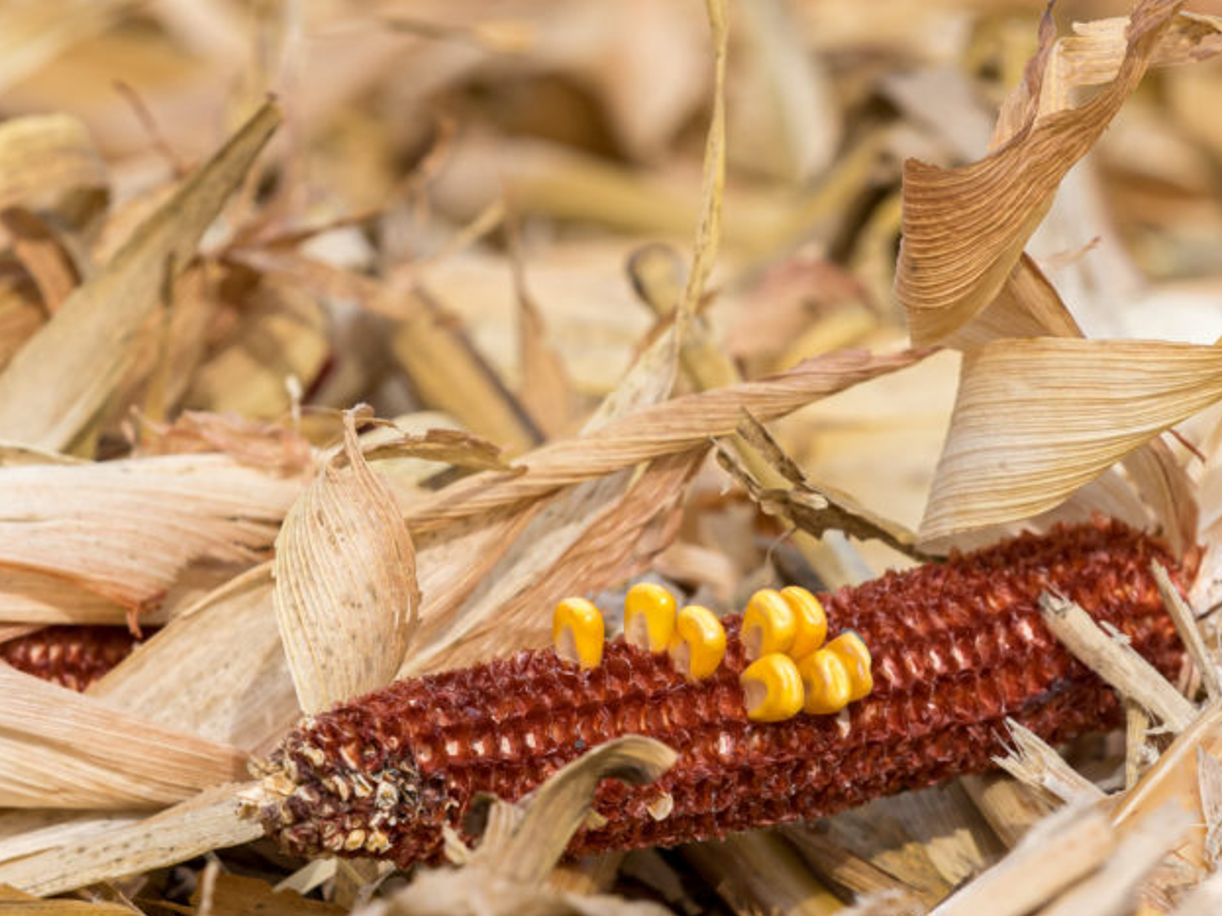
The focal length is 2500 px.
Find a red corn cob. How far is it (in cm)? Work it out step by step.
Pixel: (732, 760)
Opposite edges: (254, 805), (1171, 626)
Size in pixels = √((1171 − 254)² + (805 − 626)²) = 934 px
Physical size ≈ 14.5 cm
Distance = focal length × physical size / size in pixels = 2500 × 14.5 / 934 = 38.8 cm
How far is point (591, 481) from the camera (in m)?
0.430
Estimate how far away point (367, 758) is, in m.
0.361
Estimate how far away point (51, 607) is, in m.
0.434
